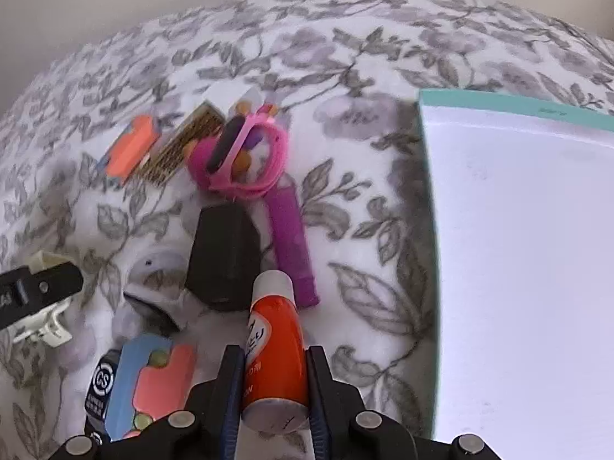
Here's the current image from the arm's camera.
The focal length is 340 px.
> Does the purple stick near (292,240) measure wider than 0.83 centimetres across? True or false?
True
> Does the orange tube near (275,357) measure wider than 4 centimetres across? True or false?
False
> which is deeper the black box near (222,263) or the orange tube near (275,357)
The black box
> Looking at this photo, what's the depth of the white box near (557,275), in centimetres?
About 15 centimetres
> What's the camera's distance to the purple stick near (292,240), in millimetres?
About 200 millimetres
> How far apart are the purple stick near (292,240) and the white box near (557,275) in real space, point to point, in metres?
About 0.17 metres
